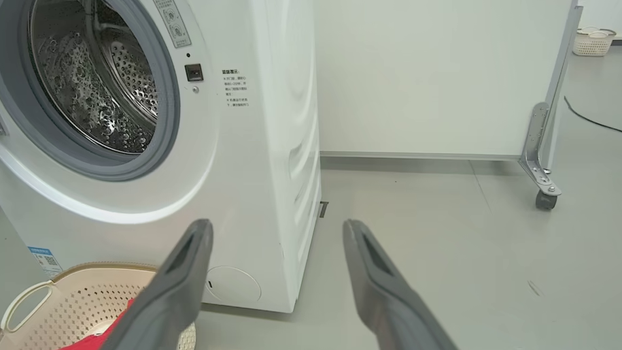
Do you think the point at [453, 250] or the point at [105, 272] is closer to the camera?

The point at [105, 272].

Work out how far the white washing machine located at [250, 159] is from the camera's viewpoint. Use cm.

About 47.3 centimeters.

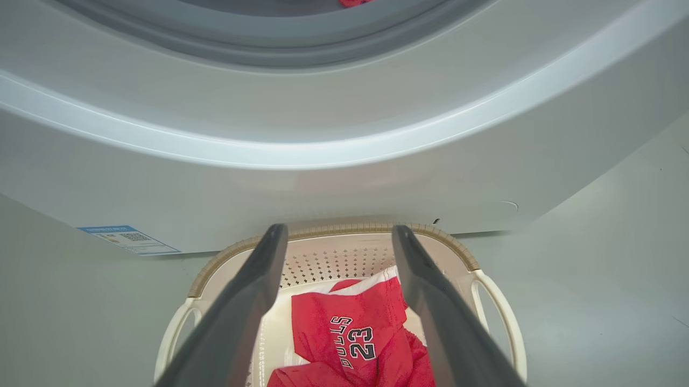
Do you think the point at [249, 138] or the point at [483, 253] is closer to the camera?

The point at [249, 138].

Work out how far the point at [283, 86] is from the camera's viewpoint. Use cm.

About 18.1 centimeters.

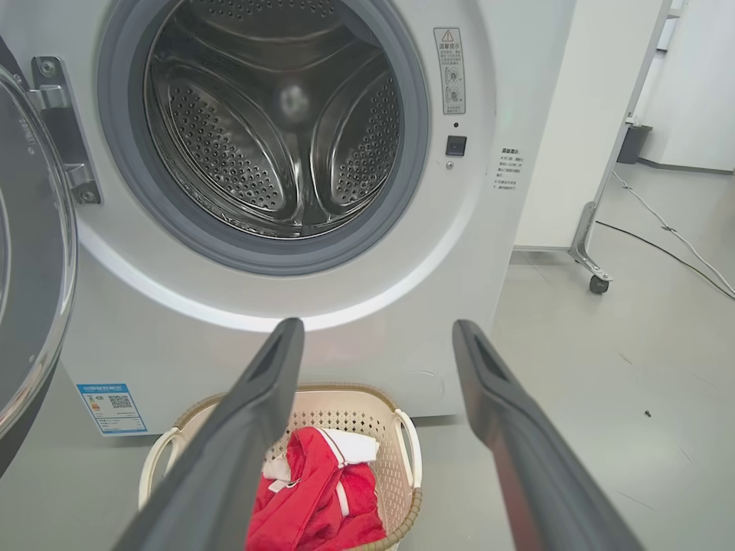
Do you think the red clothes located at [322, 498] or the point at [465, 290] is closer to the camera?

The red clothes located at [322, 498].

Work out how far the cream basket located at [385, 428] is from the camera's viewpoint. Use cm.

About 52.6 centimeters.

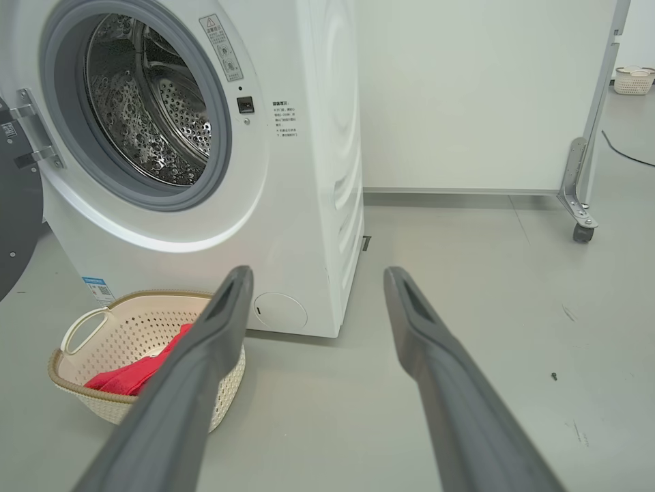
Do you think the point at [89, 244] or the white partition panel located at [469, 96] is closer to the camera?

The point at [89, 244].

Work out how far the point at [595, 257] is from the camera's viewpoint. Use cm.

About 89.4 centimeters.

